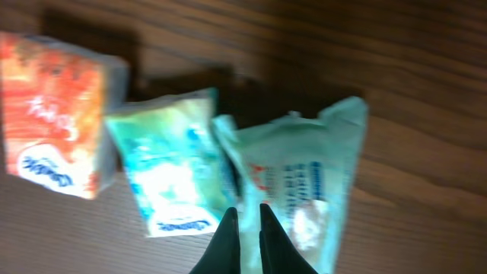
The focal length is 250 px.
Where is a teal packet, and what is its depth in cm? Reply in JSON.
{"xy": [173, 158], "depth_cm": 11.2}
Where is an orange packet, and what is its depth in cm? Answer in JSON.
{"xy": [63, 81], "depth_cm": 11.0}
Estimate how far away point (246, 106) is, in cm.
13.7
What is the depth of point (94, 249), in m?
0.175
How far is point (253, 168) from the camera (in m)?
0.107
